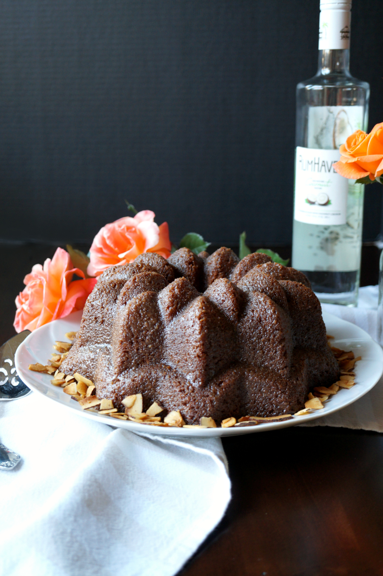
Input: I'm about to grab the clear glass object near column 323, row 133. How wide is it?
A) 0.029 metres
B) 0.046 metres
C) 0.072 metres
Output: C
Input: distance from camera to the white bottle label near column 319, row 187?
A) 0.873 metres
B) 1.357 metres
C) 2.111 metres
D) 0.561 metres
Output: A
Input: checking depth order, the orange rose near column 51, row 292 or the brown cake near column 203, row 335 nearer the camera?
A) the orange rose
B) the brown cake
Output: B
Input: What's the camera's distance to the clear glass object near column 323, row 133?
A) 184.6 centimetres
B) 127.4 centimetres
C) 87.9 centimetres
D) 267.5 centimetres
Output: C
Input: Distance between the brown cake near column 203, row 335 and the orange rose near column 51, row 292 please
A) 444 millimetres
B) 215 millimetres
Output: B
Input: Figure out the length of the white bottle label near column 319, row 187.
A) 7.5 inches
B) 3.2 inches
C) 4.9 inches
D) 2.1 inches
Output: B
